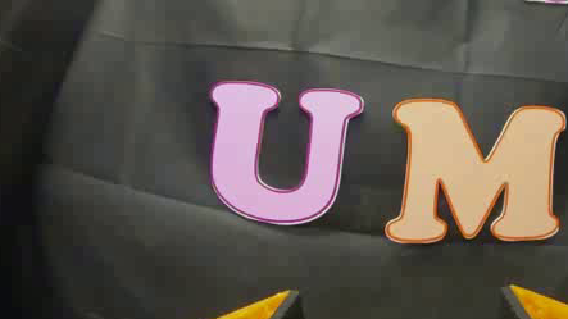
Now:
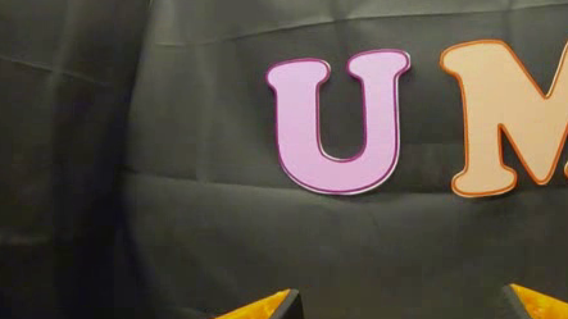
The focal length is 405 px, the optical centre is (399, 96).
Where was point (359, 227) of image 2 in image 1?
[285, 256]
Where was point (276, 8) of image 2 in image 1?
[235, 23]
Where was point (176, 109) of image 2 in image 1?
[108, 107]
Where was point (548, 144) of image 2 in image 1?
[480, 202]
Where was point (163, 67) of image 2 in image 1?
[102, 58]
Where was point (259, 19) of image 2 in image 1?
[215, 31]
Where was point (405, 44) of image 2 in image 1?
[361, 88]
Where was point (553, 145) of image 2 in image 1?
[484, 204]
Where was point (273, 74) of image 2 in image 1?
[219, 92]
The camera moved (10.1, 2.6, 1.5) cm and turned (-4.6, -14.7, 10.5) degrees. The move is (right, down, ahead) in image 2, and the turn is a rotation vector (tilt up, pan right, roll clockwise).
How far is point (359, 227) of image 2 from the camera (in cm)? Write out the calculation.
Same point in image 1: (285, 256)
Lens distortion: too large to triangulate
Depth: about 69.0 cm
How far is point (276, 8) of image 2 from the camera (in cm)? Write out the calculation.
Same point in image 1: (235, 23)
Lens distortion: too large to triangulate
Depth: about 86.6 cm
